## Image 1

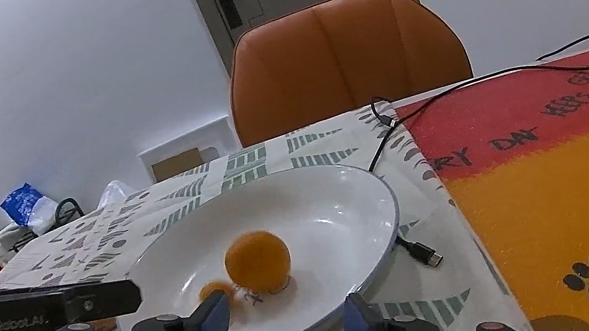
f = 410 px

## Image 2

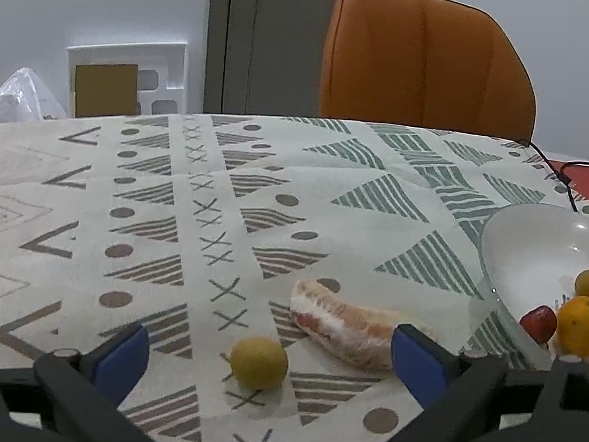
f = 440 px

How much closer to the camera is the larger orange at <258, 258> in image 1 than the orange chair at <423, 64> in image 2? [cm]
48.6
